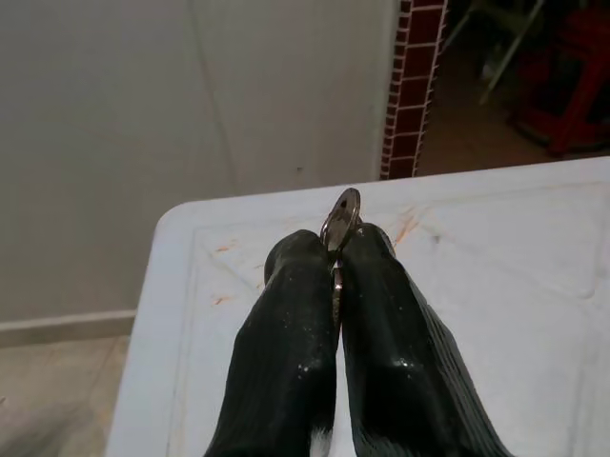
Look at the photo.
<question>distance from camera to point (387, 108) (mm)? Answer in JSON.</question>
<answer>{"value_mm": 631}</answer>
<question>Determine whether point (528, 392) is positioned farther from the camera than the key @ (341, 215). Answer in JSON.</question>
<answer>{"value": true}</answer>
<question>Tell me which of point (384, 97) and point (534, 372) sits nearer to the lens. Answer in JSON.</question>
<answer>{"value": "point (534, 372)"}</answer>
